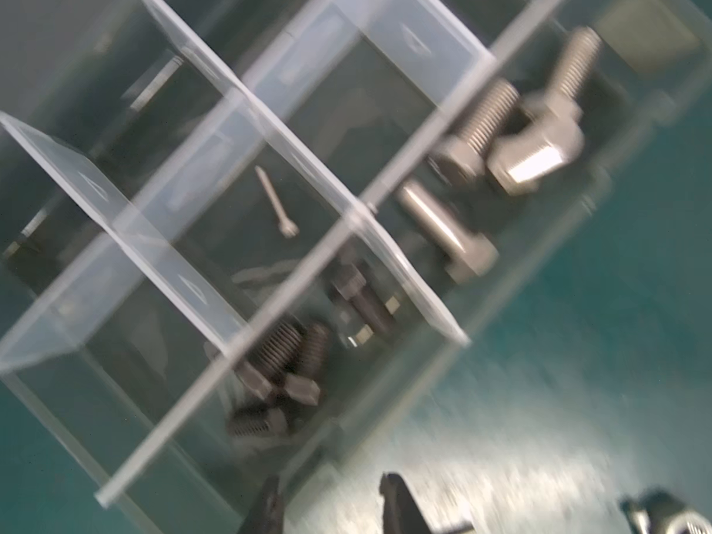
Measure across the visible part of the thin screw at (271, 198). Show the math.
Real size ≈ 3.8 cm
Opposite edges: (255, 170), (293, 236)
Size in the image = sqrt((293 - 255)^2 + (236 - 170)^2) = 76 px
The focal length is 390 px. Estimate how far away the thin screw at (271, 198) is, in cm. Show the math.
Distance from the camera = focal length * real size / size in the image = 390 * 3.8 / 76 = 19.5 cm
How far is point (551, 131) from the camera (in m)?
0.165
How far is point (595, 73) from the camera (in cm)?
19.8
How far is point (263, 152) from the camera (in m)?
0.202
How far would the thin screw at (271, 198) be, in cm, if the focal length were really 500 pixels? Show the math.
Distance from the camera = focal length * real size / size in the image = 500 * 3.8 / 76 = 25.0 cm
